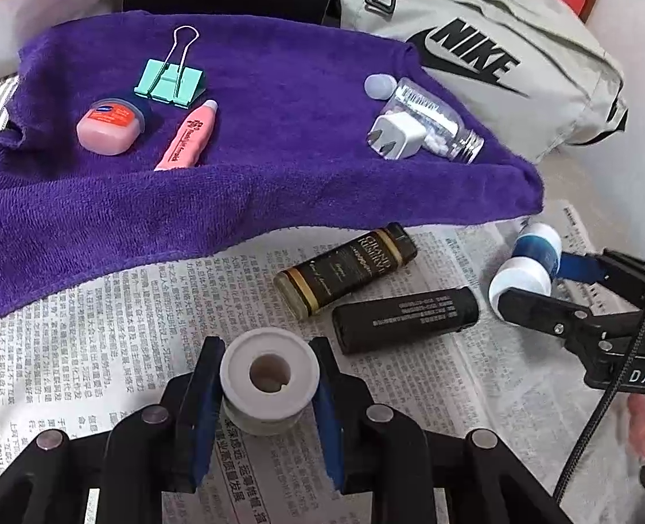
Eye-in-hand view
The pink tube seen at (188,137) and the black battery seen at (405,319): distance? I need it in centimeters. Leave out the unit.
13.8

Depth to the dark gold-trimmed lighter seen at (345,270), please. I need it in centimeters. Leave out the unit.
15.6

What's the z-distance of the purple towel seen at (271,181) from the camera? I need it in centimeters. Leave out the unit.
13.9

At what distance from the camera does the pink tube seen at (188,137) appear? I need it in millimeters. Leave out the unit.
163

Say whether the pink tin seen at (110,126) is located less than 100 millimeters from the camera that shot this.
nope

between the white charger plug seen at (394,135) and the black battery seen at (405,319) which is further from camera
white charger plug

